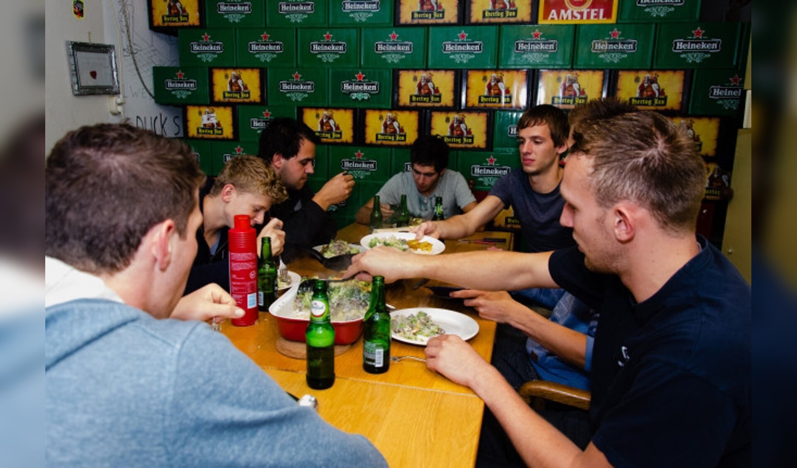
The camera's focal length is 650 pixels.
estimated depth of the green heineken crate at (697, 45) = 3.08 meters
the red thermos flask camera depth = 1.59 meters
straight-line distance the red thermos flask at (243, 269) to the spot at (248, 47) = 2.37 meters
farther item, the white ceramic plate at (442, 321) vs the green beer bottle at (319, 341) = the white ceramic plate
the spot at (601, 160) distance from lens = 1.30 meters
